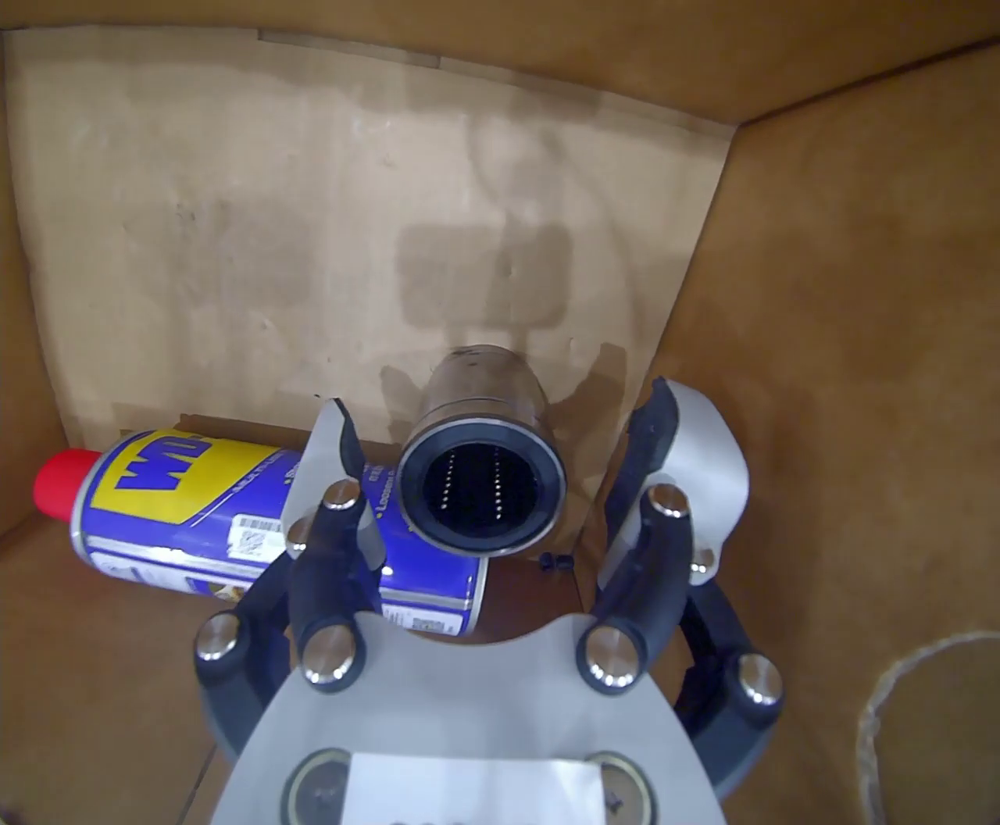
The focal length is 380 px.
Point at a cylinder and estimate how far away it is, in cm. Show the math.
Position in the image: (491, 433)
Edges: (403, 451), (555, 451)
Apparent span = 555 - 403 = 152 px
Actual span ≈ 4.7 cm
Depth = focal length · actual span / apparent span = 380 · 4.7 / 152 = 11.8 cm
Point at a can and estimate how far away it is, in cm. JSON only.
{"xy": [172, 508], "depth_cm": 13.3}
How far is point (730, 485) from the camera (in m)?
0.080
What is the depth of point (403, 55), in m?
0.122
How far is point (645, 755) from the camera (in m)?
0.047
